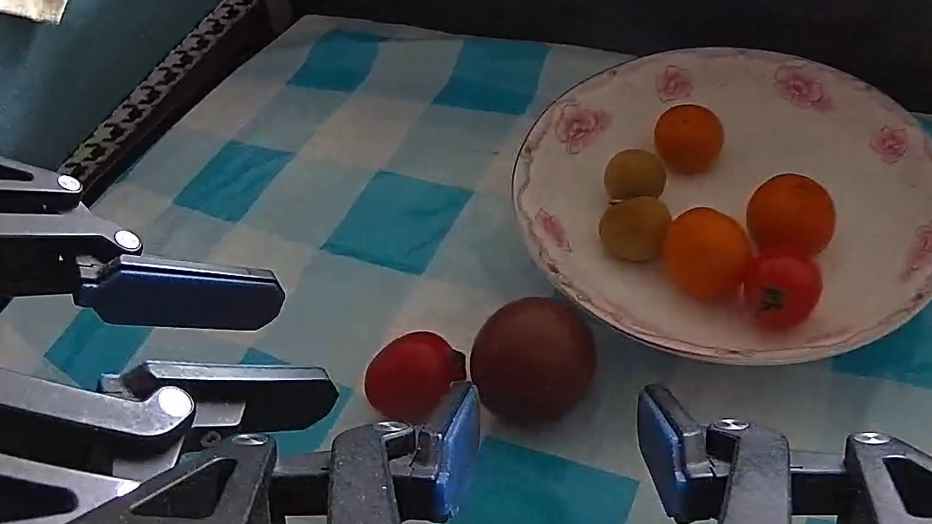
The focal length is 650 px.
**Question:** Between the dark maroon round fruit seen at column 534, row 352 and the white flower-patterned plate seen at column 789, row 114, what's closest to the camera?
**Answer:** The dark maroon round fruit, it seems.

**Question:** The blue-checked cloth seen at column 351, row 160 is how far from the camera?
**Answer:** Roughly 0.321 m.

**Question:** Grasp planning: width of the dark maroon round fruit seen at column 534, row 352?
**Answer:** Around 0.041 m, I'd say.

